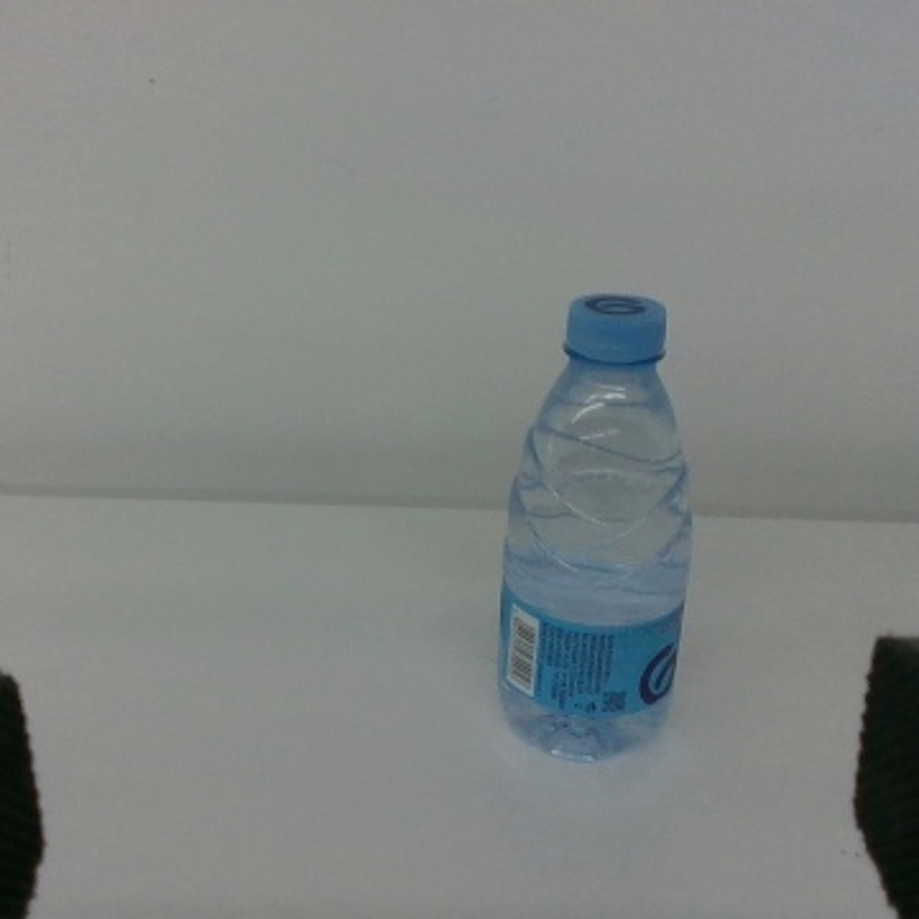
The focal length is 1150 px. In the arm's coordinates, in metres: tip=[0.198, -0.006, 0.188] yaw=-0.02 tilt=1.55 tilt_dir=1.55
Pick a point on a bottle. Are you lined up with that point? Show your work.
Bottle: at (606, 542)
Where the gripper would land if lowered vertically: below the picture
Gap right in the picture ≈ 0.062 m
Gap up in the picture ≈ 0.236 m
Picture right, in the arm's axes = (cos(yaw), sin(yaw)) = (cos(-0.02), sin(-0.02)) = (1.000, -0.020)
Picture up, in the arm's axes = (-sin(yaw), cos(yaw)) = (0.020, 1.000)
Move = gap right × picture right + gap up × picture up = 0.062 × (1.000, -0.020) + 0.236 × (0.020, 1.000) = (0.067, 0.235) m
Target = tip + move = (0.198, -0.006) + (0.067, 0.235) = (0.265, 0.229) m
Length of the move = √(0.067² + 0.235²) = 0.244 m
Lined up (within 0.02 m)? 0.244 ≥ 0.02, so no
